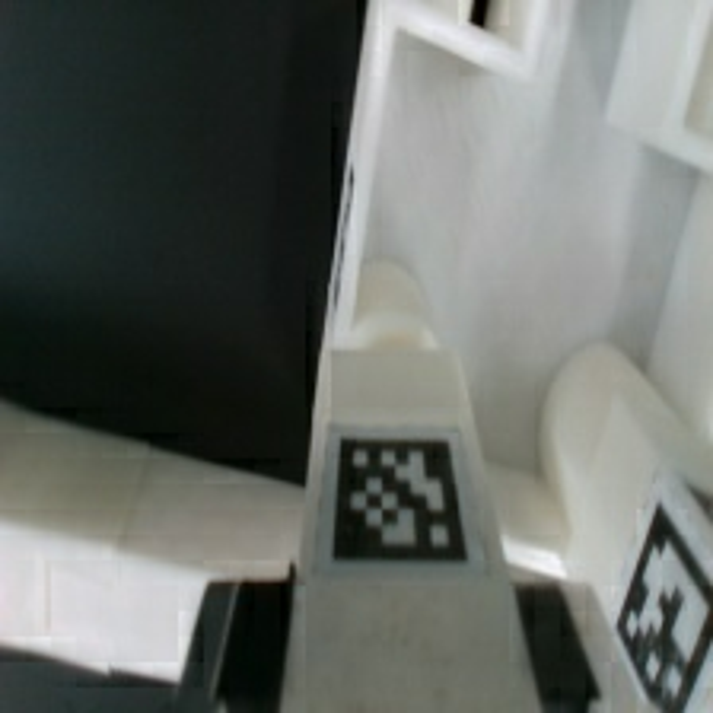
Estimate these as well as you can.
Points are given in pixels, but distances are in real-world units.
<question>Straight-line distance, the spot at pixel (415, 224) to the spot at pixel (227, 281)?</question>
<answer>Close to 2.1 in.</answer>
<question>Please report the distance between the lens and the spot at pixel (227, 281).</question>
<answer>That's 5.5 in.</answer>
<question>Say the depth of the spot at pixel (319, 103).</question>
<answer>Looks like 5.2 in.</answer>
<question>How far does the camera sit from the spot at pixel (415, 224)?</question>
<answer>Close to 5.4 in.</answer>
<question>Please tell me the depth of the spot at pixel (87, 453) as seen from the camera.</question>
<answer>Roughly 5.6 in from the viewpoint.</answer>
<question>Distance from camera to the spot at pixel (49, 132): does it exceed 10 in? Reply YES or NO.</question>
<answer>NO</answer>
